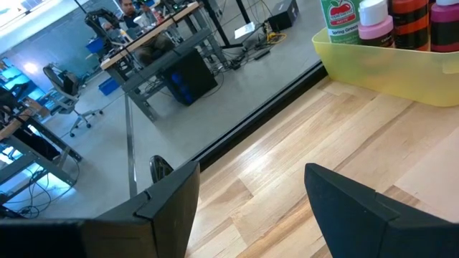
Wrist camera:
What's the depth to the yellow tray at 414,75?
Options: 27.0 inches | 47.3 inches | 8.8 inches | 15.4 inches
8.8 inches

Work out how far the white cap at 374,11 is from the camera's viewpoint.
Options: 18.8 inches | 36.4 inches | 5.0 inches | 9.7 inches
9.7 inches

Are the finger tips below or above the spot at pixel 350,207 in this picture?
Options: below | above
above

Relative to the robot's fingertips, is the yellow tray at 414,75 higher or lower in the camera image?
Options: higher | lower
higher

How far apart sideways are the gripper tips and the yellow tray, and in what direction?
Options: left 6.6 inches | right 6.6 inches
right 6.6 inches

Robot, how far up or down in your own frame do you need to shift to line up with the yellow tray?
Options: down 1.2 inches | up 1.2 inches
up 1.2 inches

